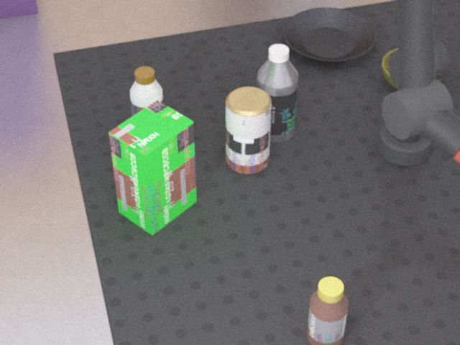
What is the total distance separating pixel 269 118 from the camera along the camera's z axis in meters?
1.28

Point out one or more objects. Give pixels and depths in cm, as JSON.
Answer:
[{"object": "plate", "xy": [330, 34], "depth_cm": 159.0}, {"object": "bottle", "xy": [328, 313], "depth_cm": 105.2}]

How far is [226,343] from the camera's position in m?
1.11

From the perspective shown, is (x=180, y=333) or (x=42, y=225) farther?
(x=42, y=225)

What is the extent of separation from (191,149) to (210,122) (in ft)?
0.70

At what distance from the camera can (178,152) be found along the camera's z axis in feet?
3.90

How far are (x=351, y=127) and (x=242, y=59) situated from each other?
0.25 m

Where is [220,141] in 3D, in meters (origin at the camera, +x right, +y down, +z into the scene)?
(-0.015, -0.048, 1.384)

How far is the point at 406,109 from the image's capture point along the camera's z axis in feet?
3.47

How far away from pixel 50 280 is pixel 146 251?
2.993ft

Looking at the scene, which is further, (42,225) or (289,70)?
(42,225)

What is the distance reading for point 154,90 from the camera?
132.8 cm

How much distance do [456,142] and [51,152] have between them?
60.17 inches

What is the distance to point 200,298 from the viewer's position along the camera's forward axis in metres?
1.16

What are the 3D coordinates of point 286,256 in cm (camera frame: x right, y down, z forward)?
(7.8, 11.6, 121.2)

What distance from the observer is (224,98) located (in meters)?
1.46

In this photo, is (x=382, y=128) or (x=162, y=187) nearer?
(x=162, y=187)

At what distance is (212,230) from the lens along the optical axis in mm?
1248
